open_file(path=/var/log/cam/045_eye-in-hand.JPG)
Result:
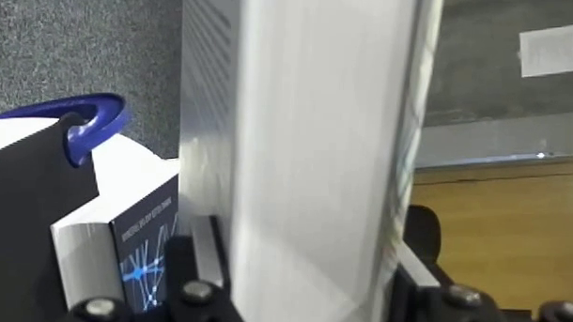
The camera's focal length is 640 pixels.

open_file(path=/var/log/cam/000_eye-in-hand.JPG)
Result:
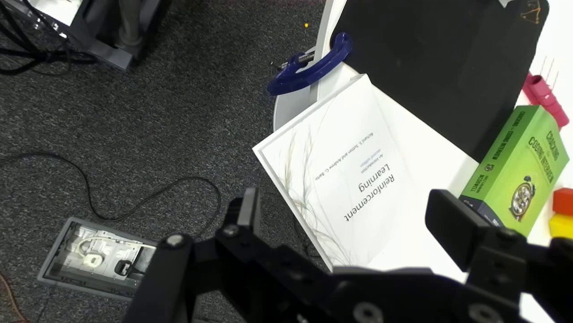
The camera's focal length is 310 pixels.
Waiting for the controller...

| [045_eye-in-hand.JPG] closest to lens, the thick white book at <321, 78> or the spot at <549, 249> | The thick white book at <321, 78> |
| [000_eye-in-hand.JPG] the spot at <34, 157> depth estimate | 895 millimeters |
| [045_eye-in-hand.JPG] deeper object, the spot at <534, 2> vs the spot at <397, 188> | The spot at <534, 2> |
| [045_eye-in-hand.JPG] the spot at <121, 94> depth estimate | 2202 millimeters |
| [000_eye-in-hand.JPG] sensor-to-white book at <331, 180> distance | 403 millimeters |
